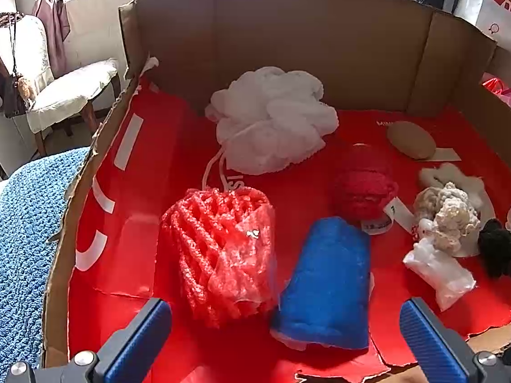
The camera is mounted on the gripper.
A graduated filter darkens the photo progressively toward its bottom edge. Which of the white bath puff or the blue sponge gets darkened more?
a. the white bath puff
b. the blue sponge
b. the blue sponge
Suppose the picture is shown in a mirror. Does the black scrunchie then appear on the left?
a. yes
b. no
a. yes
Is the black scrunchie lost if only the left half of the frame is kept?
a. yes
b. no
a. yes
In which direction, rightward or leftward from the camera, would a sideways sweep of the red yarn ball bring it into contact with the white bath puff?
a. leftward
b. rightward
a. leftward
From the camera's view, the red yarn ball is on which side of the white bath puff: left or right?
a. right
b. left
a. right
